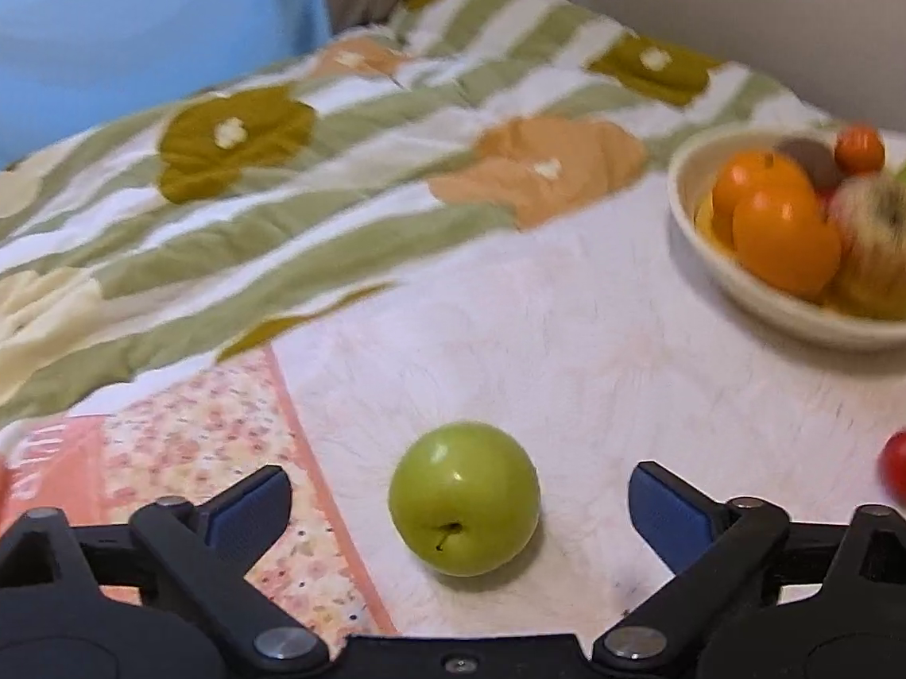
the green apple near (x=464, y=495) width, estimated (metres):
0.053
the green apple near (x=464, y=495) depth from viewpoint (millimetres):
188
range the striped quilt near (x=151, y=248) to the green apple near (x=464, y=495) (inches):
24.9
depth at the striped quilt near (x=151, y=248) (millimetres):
662
